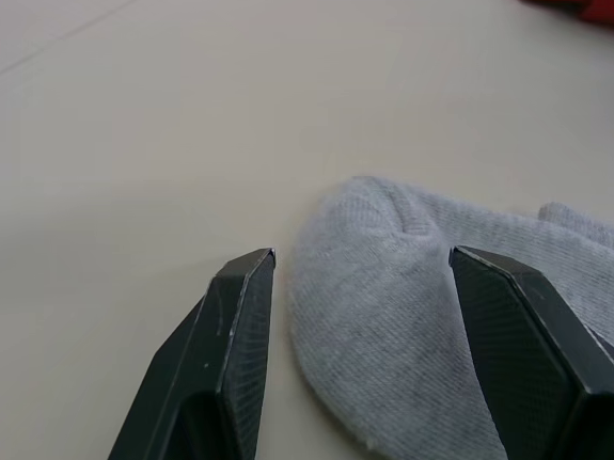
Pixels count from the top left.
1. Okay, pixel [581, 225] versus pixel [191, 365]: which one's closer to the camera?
Pixel [191, 365]
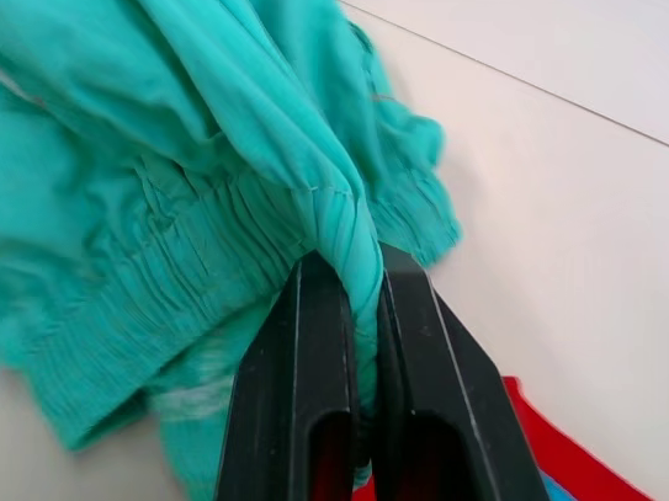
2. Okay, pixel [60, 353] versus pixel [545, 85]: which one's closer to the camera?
Pixel [60, 353]
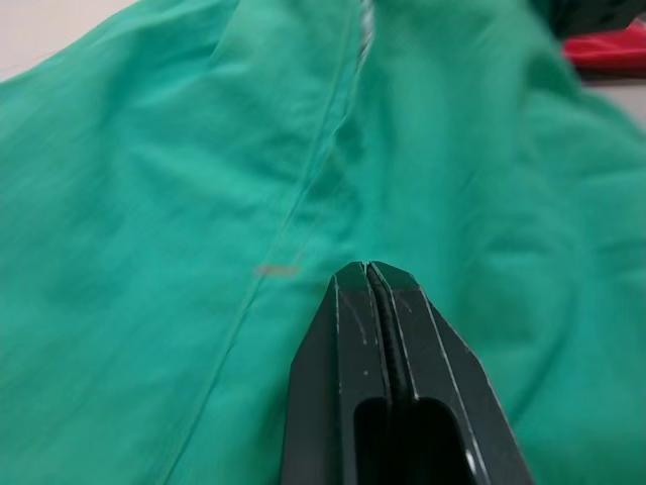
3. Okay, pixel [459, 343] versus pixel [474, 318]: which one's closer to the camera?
Pixel [459, 343]
